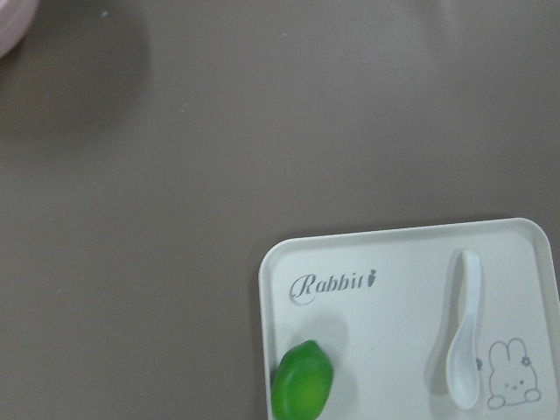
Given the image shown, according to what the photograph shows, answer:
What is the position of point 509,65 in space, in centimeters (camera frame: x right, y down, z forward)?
(26.8, -17.1, 47.2)

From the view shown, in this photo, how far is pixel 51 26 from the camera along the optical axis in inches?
15.74

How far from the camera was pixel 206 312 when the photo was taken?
14.98 inches

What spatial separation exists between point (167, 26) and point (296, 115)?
161 millimetres

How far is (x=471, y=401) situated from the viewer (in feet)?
1.312

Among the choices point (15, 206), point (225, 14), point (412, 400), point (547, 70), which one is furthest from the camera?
point (547, 70)

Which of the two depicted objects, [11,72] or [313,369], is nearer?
[313,369]

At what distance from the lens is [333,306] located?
397mm

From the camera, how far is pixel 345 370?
38.9cm

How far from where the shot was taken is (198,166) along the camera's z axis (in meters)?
0.400

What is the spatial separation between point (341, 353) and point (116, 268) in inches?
8.93

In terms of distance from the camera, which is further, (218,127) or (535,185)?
(535,185)

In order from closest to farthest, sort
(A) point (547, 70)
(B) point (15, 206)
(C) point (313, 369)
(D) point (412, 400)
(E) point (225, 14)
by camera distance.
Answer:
(C) point (313, 369) < (B) point (15, 206) < (D) point (412, 400) < (E) point (225, 14) < (A) point (547, 70)

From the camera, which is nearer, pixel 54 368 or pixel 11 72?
pixel 54 368

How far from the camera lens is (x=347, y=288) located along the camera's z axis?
40.2cm

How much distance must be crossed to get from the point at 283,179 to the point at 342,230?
7.9 cm

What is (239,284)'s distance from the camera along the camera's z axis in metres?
0.389

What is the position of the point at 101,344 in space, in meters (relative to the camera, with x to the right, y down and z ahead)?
(-0.159, 0.119, 0.363)

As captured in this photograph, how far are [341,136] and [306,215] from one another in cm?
9.4

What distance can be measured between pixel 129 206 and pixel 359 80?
27.2cm

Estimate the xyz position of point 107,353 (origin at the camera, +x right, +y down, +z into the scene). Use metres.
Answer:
(-0.154, 0.127, 0.362)

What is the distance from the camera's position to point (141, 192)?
38.8 centimetres

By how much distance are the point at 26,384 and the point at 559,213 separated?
56.0 cm
